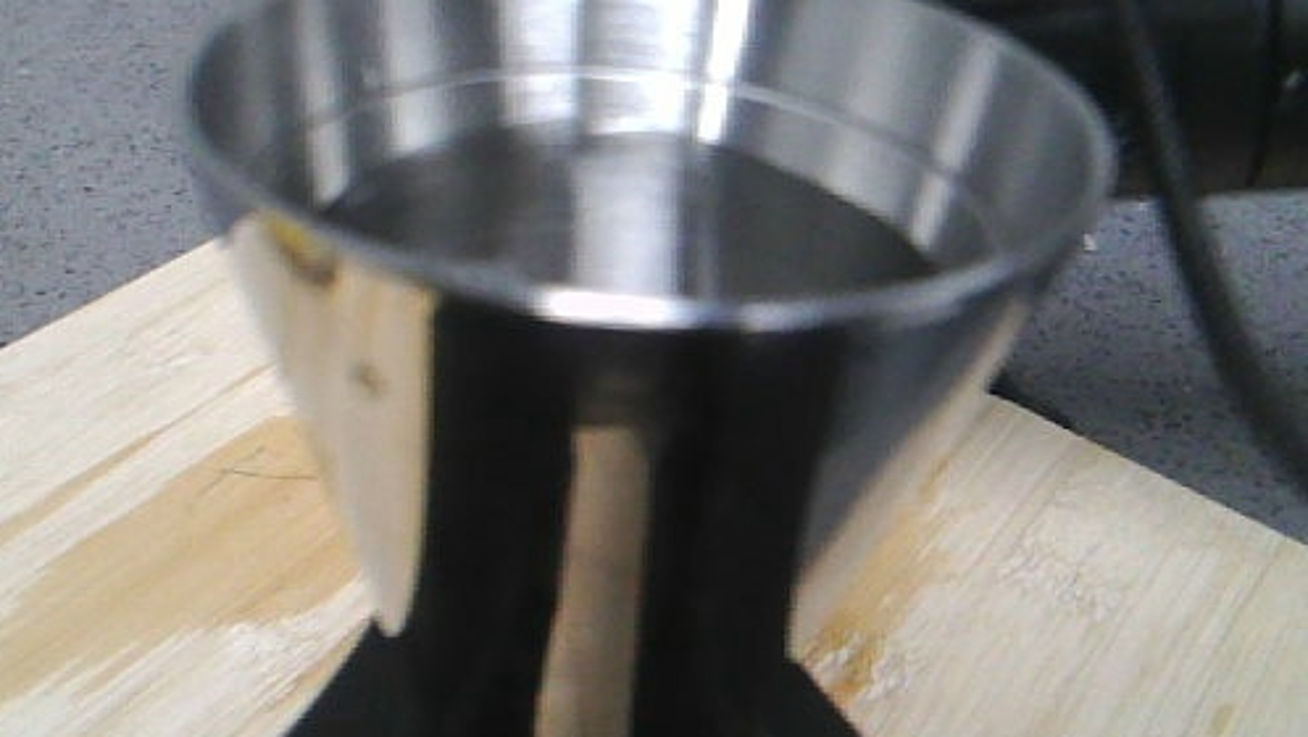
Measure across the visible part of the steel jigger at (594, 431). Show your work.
Real span ≈ 3.9 cm
Edges: (344, 518), (1050, 273)
Apparent span = √((1050 − 344)² + (518 − 273)²) = 747 px
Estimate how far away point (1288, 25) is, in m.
0.17
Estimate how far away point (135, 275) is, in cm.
34.7
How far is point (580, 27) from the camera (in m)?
0.10
